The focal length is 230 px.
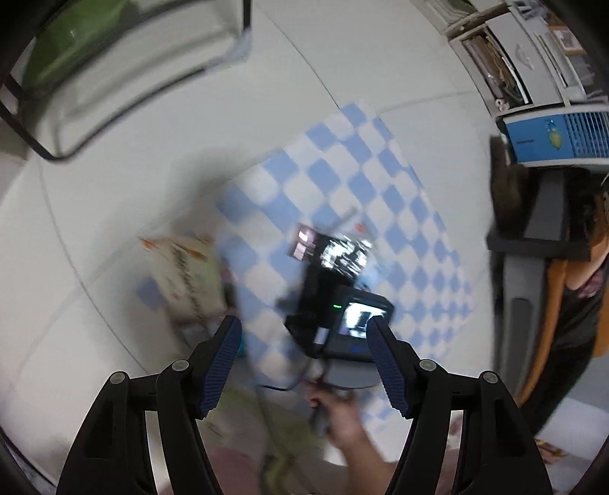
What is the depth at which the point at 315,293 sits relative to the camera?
29.2 cm

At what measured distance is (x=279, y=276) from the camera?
29.6 cm

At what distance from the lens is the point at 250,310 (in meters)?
0.28

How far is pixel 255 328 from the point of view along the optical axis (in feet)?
0.94

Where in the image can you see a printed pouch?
[187,274]

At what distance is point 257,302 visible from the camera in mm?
288

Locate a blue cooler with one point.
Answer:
(552, 133)

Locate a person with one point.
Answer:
(582,297)

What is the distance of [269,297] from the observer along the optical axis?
0.29m

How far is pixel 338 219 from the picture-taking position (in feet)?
1.05

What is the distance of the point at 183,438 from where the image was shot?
4.0cm

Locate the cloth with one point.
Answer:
[381,183]
